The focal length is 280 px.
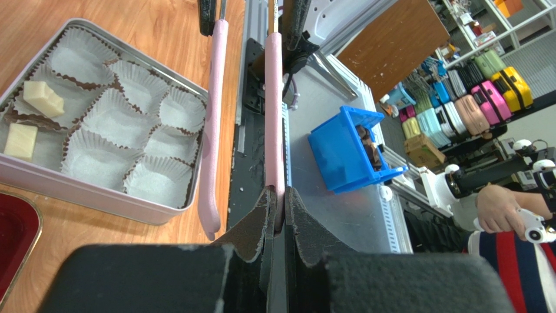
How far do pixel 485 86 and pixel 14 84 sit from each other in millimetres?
4095

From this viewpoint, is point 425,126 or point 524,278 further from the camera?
point 425,126

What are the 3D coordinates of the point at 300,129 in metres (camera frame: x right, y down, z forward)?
(0.041, -0.066, 0.619)

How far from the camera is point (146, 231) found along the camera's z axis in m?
0.318

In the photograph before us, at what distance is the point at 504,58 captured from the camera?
11.634ft

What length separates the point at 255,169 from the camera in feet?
1.552

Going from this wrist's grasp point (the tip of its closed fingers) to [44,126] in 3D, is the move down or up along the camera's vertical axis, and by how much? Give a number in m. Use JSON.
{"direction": "up", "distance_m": 0.050}

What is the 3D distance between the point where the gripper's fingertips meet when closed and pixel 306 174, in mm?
420

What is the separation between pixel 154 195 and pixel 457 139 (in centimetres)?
407.3

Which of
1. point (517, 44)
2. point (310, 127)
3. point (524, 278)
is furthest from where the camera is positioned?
point (517, 44)

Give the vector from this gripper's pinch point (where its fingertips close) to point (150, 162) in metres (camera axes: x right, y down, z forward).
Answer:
(-0.152, -0.015, 0.178)

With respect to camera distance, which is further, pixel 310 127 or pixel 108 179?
pixel 310 127

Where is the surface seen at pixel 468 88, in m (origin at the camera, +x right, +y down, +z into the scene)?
(2.351, -0.889, 3.529)

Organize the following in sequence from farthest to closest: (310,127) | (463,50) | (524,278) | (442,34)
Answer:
(463,50) → (442,34) → (524,278) → (310,127)

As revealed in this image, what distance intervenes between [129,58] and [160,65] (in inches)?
1.44

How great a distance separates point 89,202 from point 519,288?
106.5cm

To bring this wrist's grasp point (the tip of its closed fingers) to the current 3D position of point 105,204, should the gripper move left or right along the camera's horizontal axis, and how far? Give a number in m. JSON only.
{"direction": "left", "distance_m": 0.176}

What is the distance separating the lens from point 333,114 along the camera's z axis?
2.514 feet

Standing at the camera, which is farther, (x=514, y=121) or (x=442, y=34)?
(x=514, y=121)

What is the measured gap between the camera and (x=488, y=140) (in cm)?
364.9

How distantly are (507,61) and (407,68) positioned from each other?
1.989 m

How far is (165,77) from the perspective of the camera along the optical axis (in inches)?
14.75

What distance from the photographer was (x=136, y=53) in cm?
34.9

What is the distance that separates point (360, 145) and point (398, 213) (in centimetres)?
37.1

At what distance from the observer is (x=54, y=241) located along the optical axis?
0.258 m

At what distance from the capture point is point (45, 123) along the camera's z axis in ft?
0.871

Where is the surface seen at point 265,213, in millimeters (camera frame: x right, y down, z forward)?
(-6, 20, 102)
